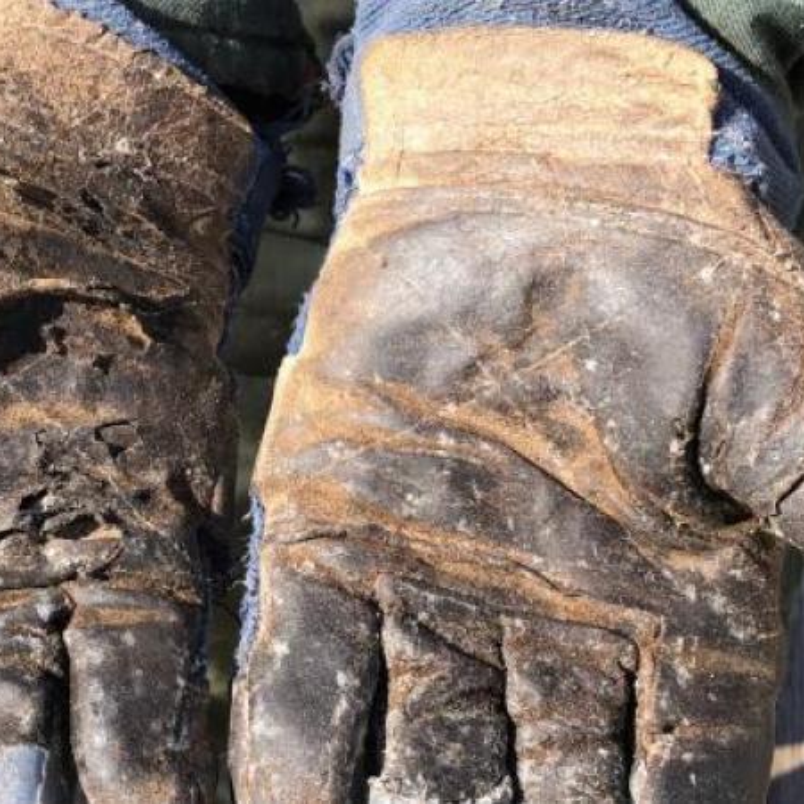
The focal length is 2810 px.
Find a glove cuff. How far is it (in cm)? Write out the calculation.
Pixel: (547, 122)
Opposite edges: (356, 86), (776, 224)
Apparent size = sqrt((776 - 356)^2 + (224 - 86)^2) = 442 px
True size ≈ 11.6 cm
Depth = focal length * true size / apparent size = 2810 * 11.6 / 442 = 73.7 cm
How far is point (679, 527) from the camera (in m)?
0.69
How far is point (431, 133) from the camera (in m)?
0.74
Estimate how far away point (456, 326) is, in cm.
70.6
